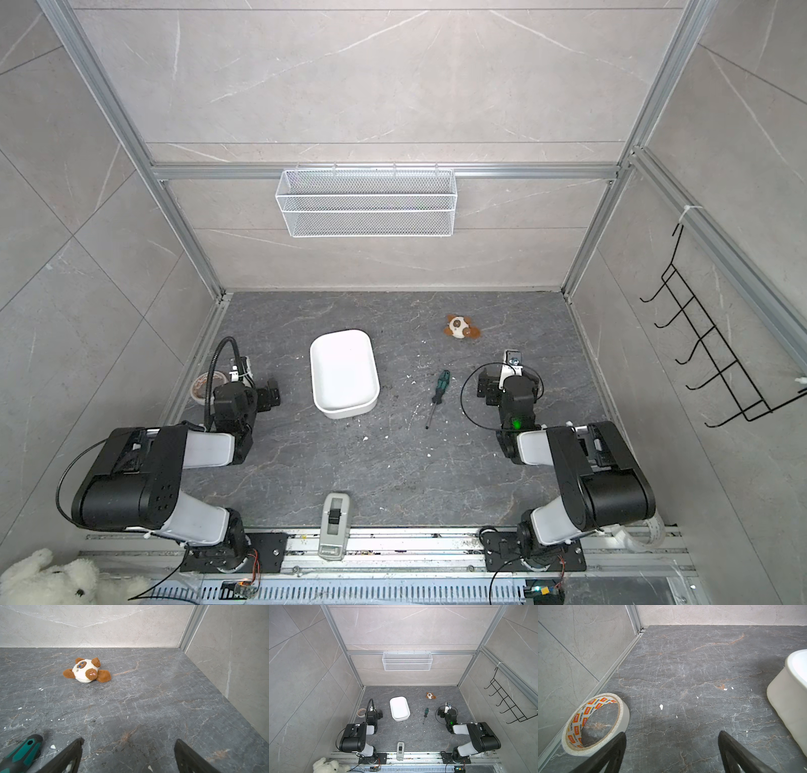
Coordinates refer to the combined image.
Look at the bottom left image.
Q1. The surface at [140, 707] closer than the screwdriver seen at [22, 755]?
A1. no

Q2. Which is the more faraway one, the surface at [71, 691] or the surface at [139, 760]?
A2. surface at [71, 691]

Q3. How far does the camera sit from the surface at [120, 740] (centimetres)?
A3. 17

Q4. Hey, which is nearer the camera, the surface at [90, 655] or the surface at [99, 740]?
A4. surface at [99, 740]

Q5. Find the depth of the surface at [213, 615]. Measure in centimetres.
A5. 31

